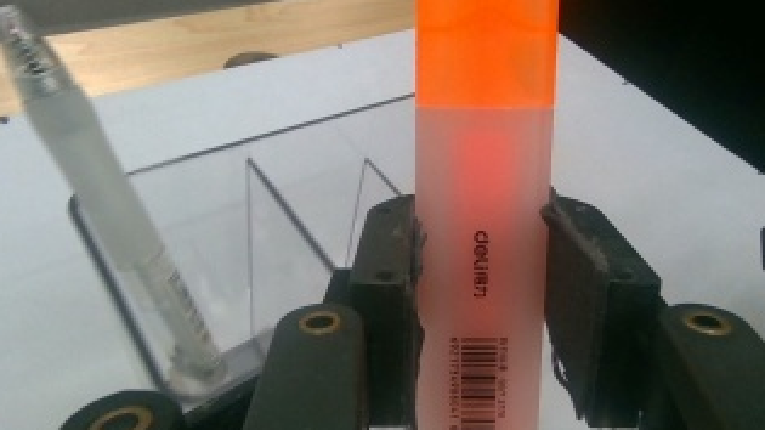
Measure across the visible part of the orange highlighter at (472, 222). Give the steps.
Real size ~ 2.1 cm
Edges: (422, 221), (543, 224)
Apparent size = sqrt((543 - 422)**2 + (224 - 221)**2) = 121 px
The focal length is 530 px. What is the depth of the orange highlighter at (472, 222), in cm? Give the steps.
Distance from the camera = focal length * real size / apparent size = 530 * 2.1 / 121 = 9.2 cm
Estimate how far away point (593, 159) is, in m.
0.35
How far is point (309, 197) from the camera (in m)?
0.26
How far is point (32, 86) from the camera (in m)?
0.10
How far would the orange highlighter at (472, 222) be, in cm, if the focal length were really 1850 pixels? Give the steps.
Distance from the camera = focal length * real size / apparent size = 1850 * 2.1 / 121 = 32.1 cm
